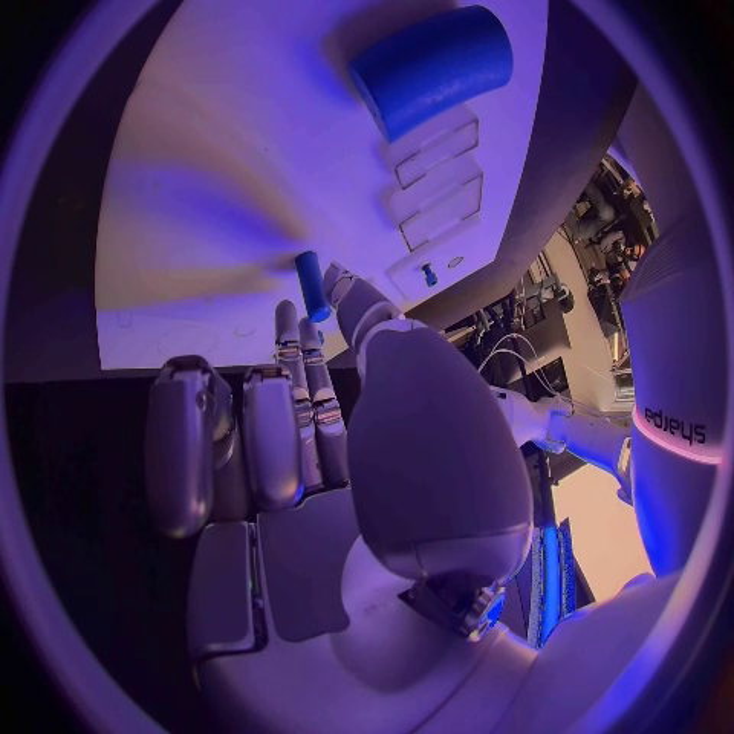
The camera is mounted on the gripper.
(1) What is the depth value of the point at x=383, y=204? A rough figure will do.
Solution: 5 in
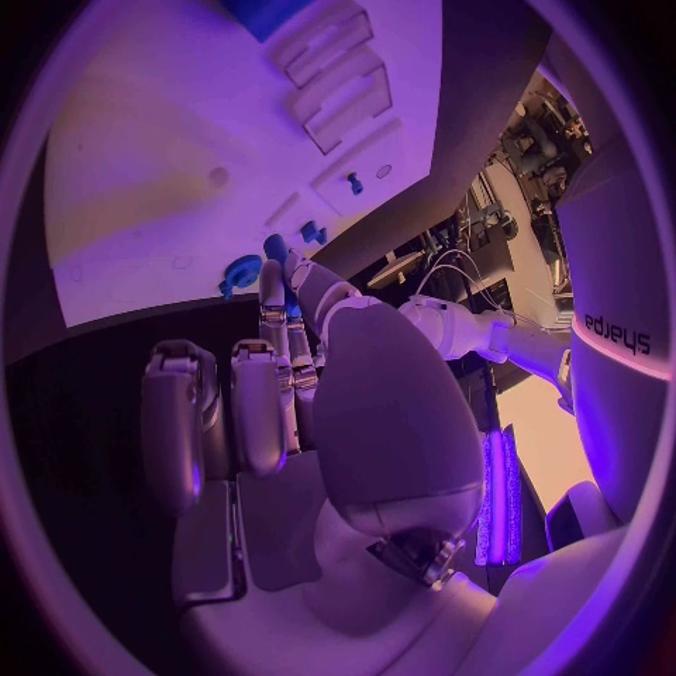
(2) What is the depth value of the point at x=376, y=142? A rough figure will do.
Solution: 6 in
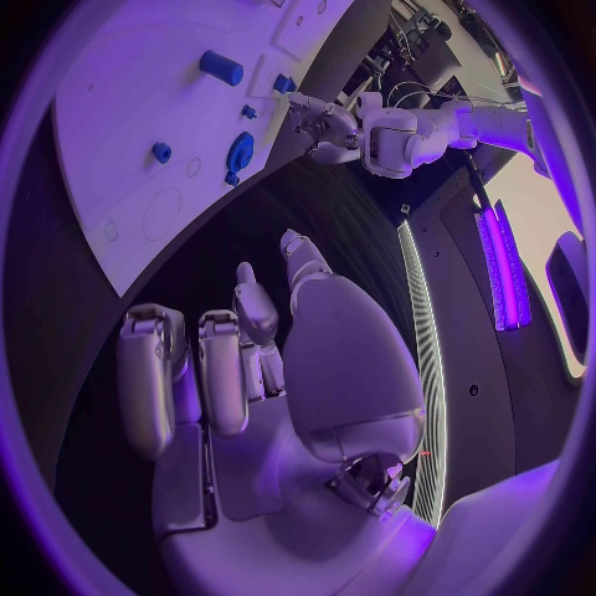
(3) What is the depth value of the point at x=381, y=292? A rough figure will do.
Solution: 51 in
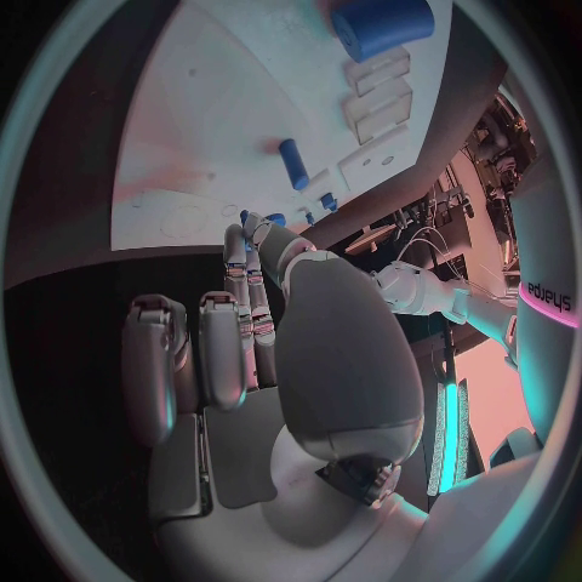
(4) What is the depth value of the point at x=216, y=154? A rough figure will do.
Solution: 5 in
